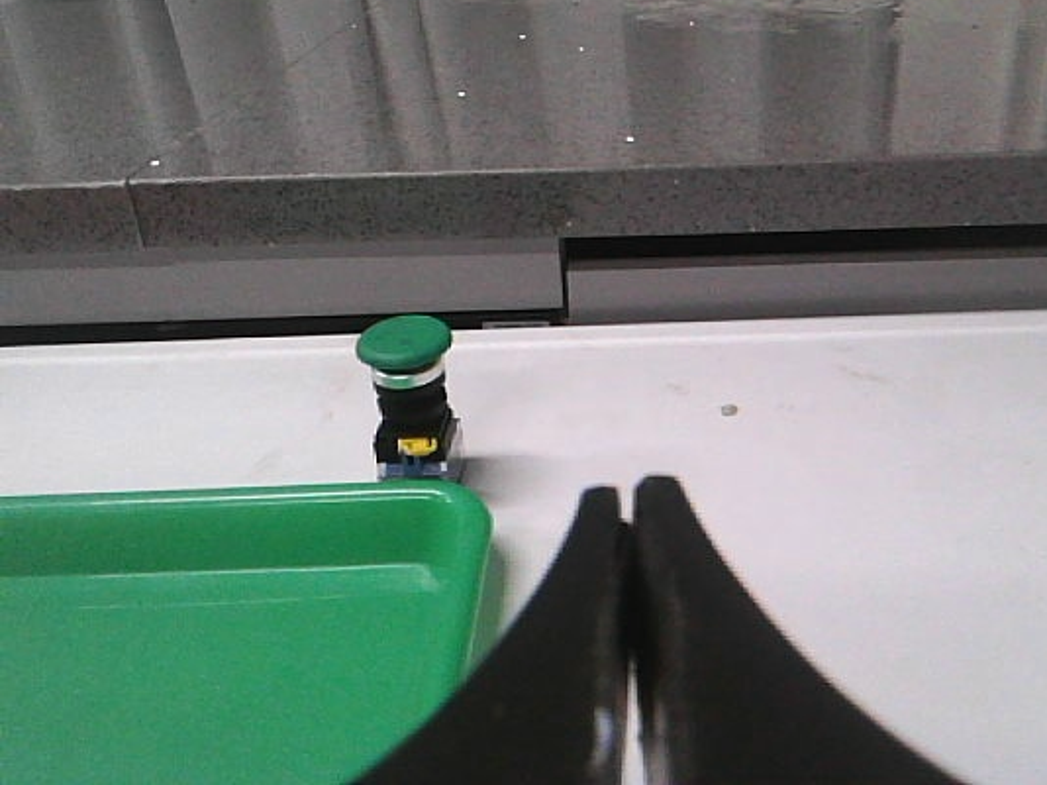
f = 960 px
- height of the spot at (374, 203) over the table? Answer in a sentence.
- Relative to the table, the height of the spot at (374, 203) is 8.4 cm.
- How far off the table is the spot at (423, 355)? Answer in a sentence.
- Measured up from the table, the spot at (423, 355) is at 7.5 cm.
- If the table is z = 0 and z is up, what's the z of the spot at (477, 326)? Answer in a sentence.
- Relative to the table, the height of the spot at (477, 326) is 0.0 cm.
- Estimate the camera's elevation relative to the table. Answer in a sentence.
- The camera is 26.8 cm above the table.
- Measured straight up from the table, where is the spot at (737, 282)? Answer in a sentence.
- Measured up from the table, the spot at (737, 282) is at 2.3 cm.
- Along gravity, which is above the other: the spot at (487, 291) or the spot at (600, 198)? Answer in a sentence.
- Of the spot at (487, 291) and the spot at (600, 198), the spot at (600, 198) is higher.
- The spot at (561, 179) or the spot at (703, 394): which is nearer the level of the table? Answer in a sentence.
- Of the spot at (561, 179) and the spot at (703, 394), the spot at (703, 394) is lower.
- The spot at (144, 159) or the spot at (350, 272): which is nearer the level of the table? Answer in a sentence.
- The one that's lower is the spot at (350, 272).
